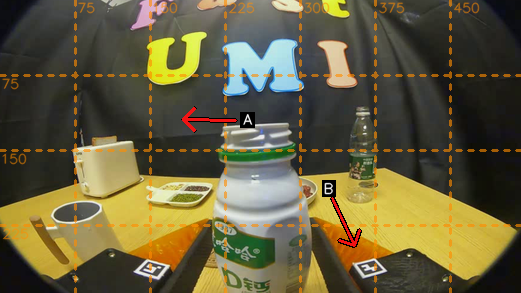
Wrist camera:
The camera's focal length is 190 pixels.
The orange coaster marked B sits 9.6 centimeters from the camera.
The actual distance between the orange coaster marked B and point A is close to 75.8 centimeters.
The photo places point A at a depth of 72.9 centimeters.
